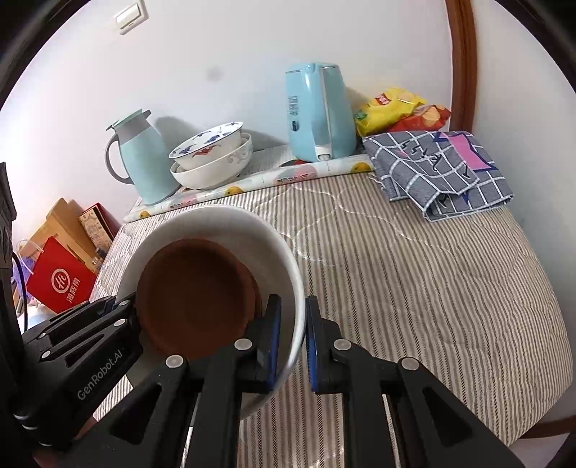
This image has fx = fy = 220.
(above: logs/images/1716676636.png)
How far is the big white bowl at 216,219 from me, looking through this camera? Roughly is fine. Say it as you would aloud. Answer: thirteen centimetres
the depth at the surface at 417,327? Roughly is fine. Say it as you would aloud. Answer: twenty-one centimetres
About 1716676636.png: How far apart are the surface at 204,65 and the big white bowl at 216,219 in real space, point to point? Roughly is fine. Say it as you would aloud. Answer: fifty-one centimetres
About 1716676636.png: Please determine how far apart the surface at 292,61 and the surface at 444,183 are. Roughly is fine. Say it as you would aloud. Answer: forty-two centimetres
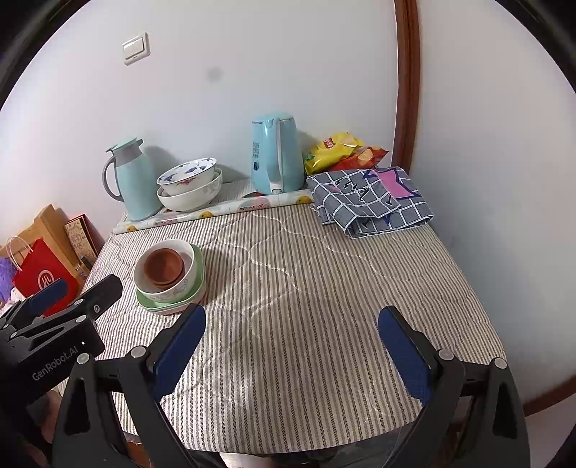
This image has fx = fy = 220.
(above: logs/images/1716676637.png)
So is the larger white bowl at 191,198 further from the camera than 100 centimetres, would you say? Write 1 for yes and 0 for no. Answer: 0
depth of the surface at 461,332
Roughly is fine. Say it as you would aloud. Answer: twenty-eight centimetres
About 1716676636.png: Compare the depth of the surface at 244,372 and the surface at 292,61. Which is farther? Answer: the surface at 292,61
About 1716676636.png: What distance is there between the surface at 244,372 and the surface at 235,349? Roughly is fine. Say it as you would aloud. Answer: one centimetre
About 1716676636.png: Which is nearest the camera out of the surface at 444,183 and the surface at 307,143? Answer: the surface at 444,183
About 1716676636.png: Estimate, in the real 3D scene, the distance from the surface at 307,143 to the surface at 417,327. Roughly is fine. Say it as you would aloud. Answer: thirty-seven centimetres
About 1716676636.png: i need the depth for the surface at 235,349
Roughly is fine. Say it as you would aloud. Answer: seven centimetres
